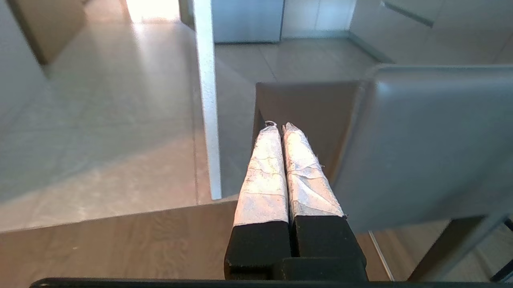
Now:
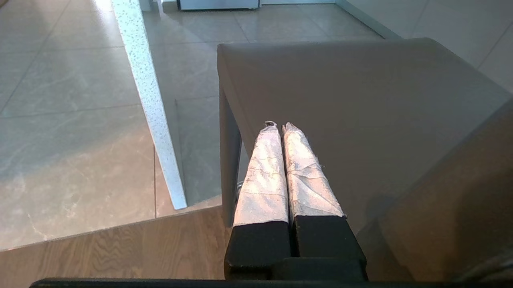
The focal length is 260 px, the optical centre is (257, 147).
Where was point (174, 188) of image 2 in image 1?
[214, 181]
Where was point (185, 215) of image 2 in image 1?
[220, 204]
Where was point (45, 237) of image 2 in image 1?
[116, 213]
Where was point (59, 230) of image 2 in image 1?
[126, 209]
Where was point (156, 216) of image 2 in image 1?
[198, 203]
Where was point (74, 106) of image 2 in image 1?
[131, 119]
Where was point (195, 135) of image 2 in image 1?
[227, 144]
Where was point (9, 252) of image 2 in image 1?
[94, 222]
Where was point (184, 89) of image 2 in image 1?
[218, 108]
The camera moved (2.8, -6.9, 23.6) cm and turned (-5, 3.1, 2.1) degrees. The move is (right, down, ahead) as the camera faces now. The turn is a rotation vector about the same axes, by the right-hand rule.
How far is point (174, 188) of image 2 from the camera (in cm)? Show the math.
Match in image 1: (214, 181)
Lens distortion: small
Without the rotation = (214, 181) rotated by (5, -3.1, -2.1) degrees = (201, 160)
Disparity in y = 160 - 188 = -28 px
Pixels from centre = 160 - 147 = 13 px
Depth = (focal length * move down - pixels from centre * move ahead) / disparity = (260 * (-6.9) - 13 * 23.6) / (-28) = (-1794 - 306.8) / (-28) = -2100.8 / (-28) = 75.0 cm
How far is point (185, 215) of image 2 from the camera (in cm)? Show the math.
Match in image 1: (220, 204)
Lens distortion: small
Without the rotation = (220, 204) rotated by (5, -3.1, -2.1) degrees = (208, 183)
Disparity in y = 183 - 215 = -32 px
Pixels from centre = 183 - 147 = 36 px
Depth = (focal length * move down - pixels from centre * move ahead) / disparity = (260 * (-6.9) - 36 * 23.6) / (-32) = (-1794 - 849.6) / (-32) = -2643.6 / (-32) = 82.6 cm
